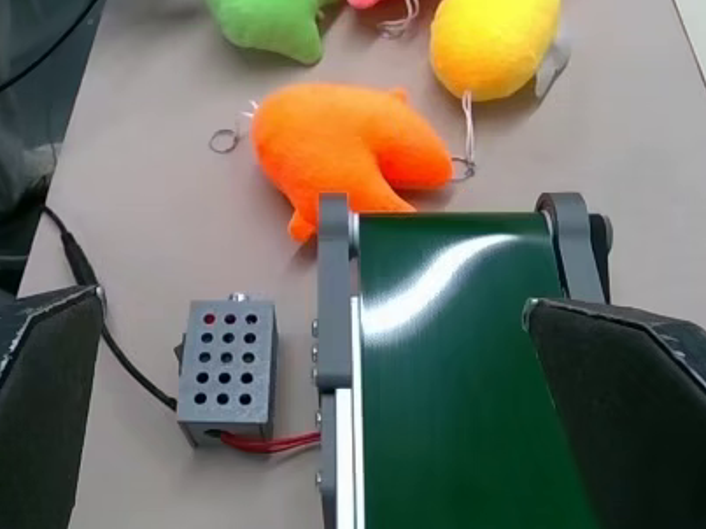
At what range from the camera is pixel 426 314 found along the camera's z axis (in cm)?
27.4

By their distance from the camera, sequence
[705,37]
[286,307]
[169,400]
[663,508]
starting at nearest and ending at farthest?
[663,508] < [169,400] < [286,307] < [705,37]

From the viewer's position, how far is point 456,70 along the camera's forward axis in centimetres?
40.3

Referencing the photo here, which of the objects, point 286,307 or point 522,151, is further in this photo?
point 522,151

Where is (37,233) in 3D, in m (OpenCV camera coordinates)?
(-0.173, -0.017, 0.364)

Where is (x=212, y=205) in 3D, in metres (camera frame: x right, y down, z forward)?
(-0.078, -0.033, 0.381)

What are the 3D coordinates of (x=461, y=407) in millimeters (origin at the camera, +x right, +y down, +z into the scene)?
(38, 51, 253)

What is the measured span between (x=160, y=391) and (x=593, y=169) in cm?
26.4

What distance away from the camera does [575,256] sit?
29.3 cm

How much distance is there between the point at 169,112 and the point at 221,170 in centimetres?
6.1

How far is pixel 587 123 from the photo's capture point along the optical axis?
423 mm

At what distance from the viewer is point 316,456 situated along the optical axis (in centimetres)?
30.7

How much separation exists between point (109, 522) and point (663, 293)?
0.928 ft

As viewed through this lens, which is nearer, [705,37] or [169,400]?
[169,400]

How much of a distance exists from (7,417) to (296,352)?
27.3 centimetres

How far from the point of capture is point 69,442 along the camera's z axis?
0.270ft

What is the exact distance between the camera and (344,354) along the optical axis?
0.261 m

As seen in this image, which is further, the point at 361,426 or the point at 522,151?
the point at 522,151

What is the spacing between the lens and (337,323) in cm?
26.8

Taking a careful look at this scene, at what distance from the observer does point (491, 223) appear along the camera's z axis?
303 millimetres

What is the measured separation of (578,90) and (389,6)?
0.135 meters

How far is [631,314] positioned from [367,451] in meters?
0.166

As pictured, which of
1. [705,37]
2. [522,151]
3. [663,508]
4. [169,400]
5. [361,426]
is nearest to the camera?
[663,508]
